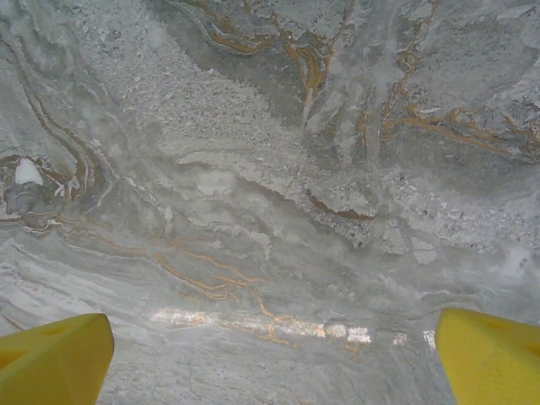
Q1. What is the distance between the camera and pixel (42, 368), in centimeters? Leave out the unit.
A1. 6.8

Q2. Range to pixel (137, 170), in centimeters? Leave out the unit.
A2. 20.6

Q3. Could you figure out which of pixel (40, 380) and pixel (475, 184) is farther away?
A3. pixel (475, 184)

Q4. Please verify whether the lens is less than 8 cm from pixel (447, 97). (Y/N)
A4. N

